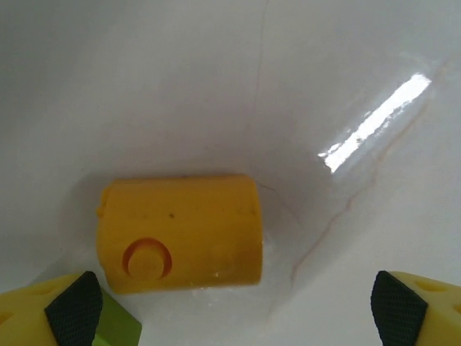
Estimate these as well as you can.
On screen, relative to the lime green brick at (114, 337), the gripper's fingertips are higher.
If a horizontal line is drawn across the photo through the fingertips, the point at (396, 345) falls below it.
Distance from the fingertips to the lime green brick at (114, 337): 4.9 cm.
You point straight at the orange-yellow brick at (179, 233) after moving 1.5 cm to the left and 1.8 cm up.
